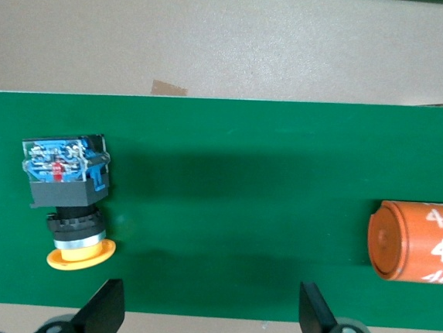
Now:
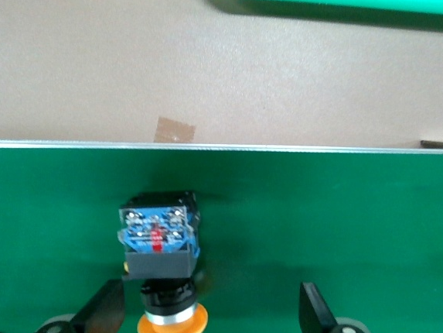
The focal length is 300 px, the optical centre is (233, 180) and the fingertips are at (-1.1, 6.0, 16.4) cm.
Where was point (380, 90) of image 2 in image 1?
[362, 57]
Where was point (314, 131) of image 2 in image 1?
[298, 95]
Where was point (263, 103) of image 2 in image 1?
[251, 68]
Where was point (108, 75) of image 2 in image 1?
[107, 39]
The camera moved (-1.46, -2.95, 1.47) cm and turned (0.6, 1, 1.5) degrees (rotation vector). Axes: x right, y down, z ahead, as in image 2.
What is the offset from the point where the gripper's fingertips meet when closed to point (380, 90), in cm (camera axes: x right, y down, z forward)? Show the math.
Same point in image 1: (362, 57)
Lens distortion: small
Without the rotation = (362, 57) rotated by (-0.6, -1, -1.5) degrees = (352, 58)
Disparity in y = 58 − 90 = -32 px
Pixels from centre = 58 − 180 = -122 px
Depth = (focal length × move down − pixels from centre × move ahead) ÷ disparity = (300 × (-2.95) − (-122) × 1.47) ÷ (-32) = (-885 − (-179.34)) ÷ (-32) = -705.66 ÷ (-32) = 22.1 cm
Right of the camera = (x − centre x) × depth ÷ focal length = (380 − 233) × 22.1 ÷ 300 = 10.8 cm
Down from the camera = (y − centre y) × depth ÷ focal length = (90 − 180) × 22.1 ÷ 300 = -6.6 cm
Offset = (right, down, depth) − fingertips = (10.8, -6.6, 22.1) − (-1.1, 6.0, 16.4) = (11.9, -12.6, 5.7) cm
Would closing now pinch that exact spot? no
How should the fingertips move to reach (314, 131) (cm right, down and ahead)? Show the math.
Same point in image 1: (298, 95)
Lens distortion: small
Without the rotation = (298, 95) rotated by (-0.6, -1, -1.5) degrees = (290, 97)
Disparity in y = 97 − 131 = -34 px
Pixels from centre = 97 − 180 = -83 px
Depth = (focal length × move down − pixels from centre × move ahead) ÷ disparity = (300 × (-2.95) − (-83) × 1.47) ÷ (-34) = (-885 − (-122.01)) ÷ (-34) = -762.99 ÷ (-34) = 22.4 cm
Right of the camera = (x − centre x) × depth ÷ focal length = (314 − 233) × 22.4 ÷ 300 = 6.0 cm
Down from the camera = (y − centre y) × depth ÷ focal length = (131 − 180) × 22.4 ÷ 300 = -3.7 cm
Offset = (right, down, depth) − fingertips = (6.0, -3.7, 22.4) − (-1.1, 6.0, 16.4) = (7.1, -9.7, 6.0) cm
Would closing now pinch that exact spot? no
